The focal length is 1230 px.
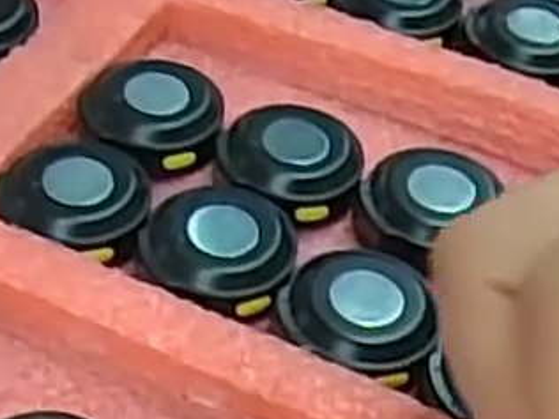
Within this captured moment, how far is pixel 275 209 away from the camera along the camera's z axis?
246mm

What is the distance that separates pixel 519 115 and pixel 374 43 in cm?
3.7

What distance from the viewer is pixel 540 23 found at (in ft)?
0.967

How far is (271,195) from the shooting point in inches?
9.83

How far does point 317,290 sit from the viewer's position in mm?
231

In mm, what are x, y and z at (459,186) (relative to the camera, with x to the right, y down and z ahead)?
(37, -5, 254)

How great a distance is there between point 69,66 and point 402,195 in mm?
78

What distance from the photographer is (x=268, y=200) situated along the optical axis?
0.247 m

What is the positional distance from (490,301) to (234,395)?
5.6 cm

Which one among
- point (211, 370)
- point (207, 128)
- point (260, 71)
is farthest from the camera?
point (260, 71)

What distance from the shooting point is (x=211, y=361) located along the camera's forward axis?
0.710 ft

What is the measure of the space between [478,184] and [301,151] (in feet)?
0.121

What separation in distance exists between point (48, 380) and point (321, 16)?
11.4 cm

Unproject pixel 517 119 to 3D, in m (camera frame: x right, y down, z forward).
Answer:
(0.052, -0.020, 0.275)

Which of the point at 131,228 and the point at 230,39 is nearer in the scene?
the point at 131,228

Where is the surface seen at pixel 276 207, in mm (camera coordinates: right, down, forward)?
(-1, 0, 248)

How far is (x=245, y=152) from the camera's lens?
0.843 ft

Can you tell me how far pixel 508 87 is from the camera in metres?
0.280

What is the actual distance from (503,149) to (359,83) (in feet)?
0.117

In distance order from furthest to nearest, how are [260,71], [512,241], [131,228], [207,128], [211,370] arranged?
[260,71], [207,128], [131,228], [211,370], [512,241]

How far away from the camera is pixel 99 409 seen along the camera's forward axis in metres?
0.219

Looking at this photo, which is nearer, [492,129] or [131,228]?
[131,228]

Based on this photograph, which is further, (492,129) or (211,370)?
(492,129)
